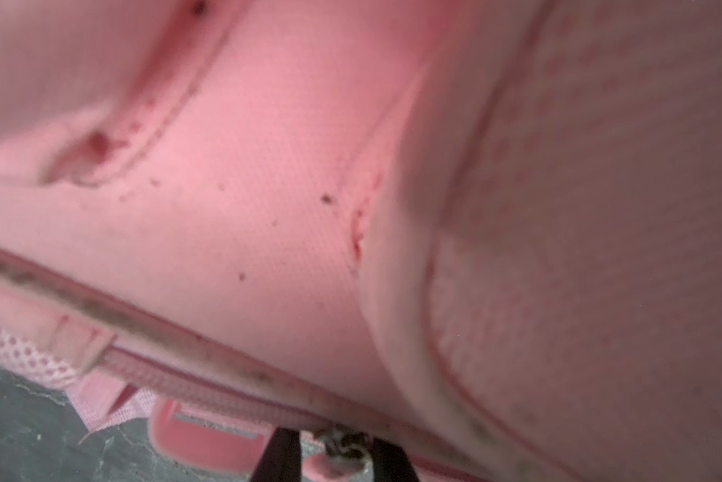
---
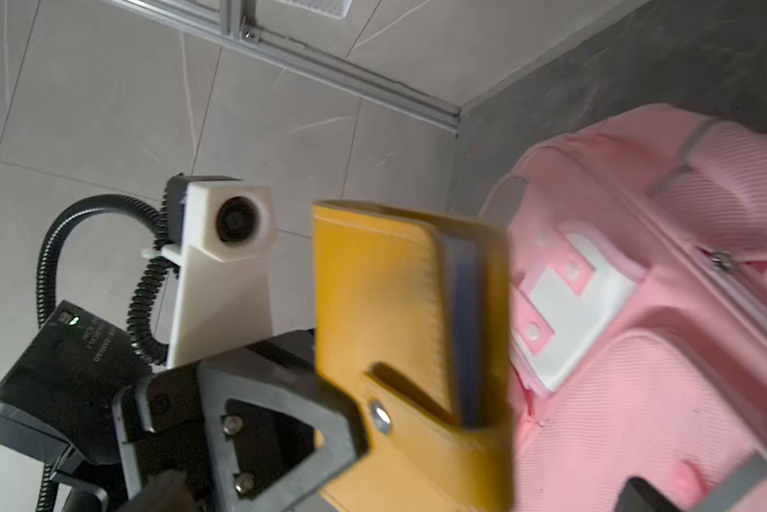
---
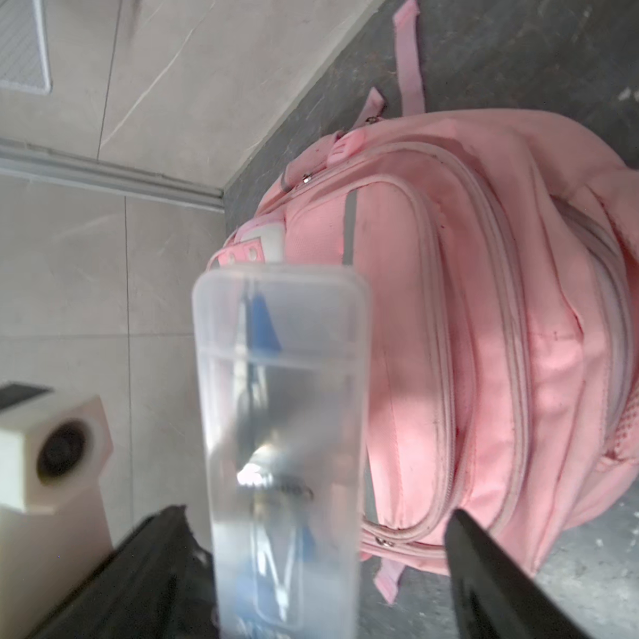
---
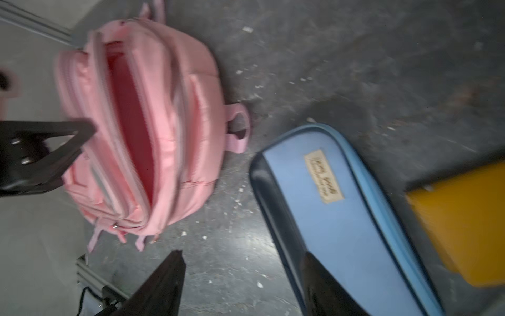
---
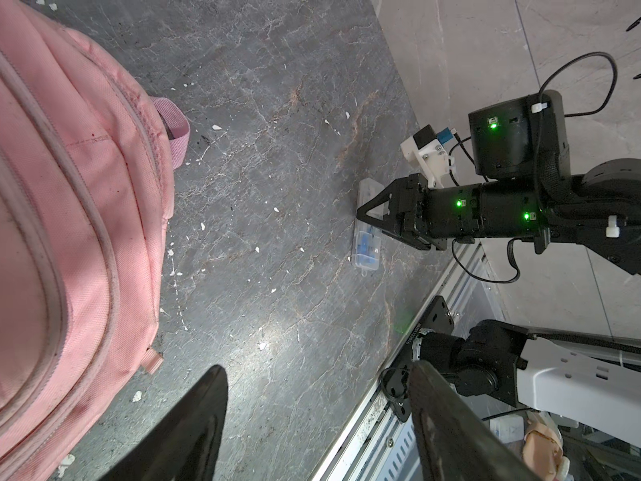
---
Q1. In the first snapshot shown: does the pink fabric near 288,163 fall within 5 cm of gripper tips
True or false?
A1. false

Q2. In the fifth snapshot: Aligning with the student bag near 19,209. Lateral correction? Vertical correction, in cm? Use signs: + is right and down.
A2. (-13.6, -4.0)

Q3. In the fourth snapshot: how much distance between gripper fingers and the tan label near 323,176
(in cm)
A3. 12.3

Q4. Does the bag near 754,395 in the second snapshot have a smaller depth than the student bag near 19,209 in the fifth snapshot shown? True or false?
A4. false

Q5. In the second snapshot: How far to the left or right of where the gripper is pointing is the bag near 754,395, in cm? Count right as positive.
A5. 17.7

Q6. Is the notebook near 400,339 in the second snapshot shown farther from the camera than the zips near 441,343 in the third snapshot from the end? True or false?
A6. false

